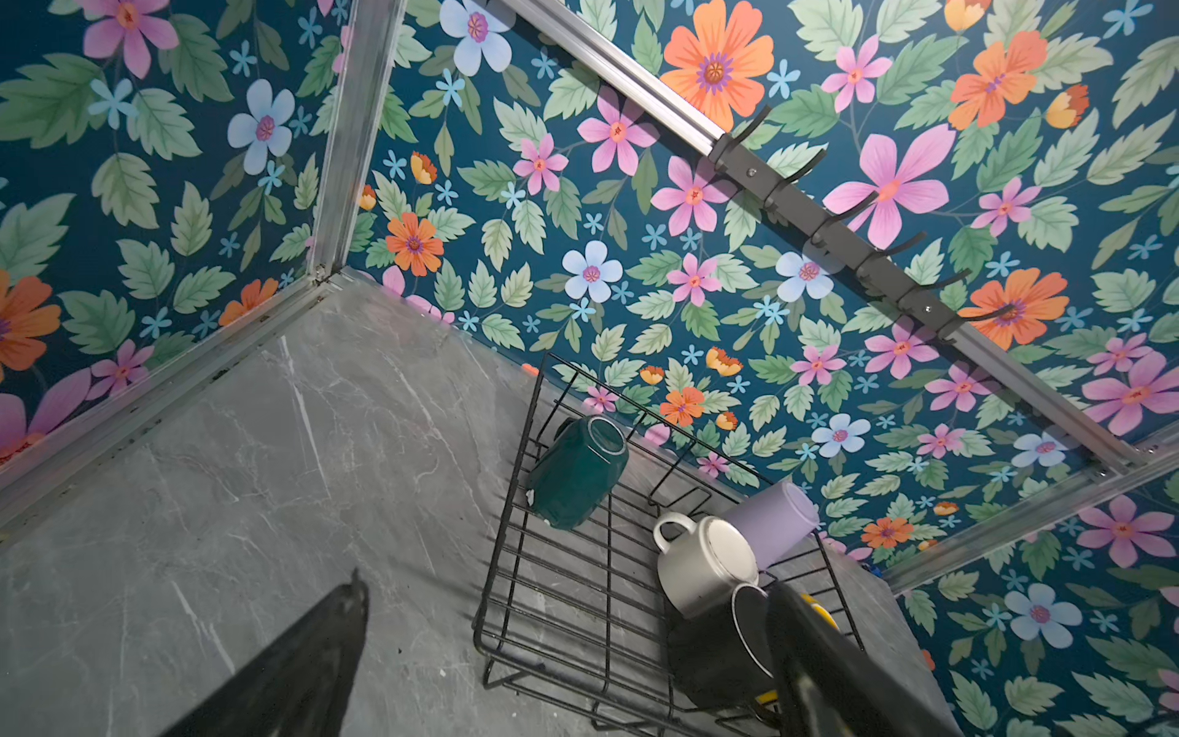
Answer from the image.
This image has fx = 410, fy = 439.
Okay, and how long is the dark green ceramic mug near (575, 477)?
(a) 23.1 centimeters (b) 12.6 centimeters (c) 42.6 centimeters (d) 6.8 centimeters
b
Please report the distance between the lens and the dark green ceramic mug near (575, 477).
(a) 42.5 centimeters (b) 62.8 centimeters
a
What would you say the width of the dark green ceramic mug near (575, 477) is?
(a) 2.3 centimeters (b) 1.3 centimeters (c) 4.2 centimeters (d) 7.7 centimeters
d
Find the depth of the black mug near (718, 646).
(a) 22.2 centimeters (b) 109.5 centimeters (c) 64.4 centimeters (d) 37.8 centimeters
d
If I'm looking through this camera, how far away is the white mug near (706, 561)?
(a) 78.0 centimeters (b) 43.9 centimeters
b
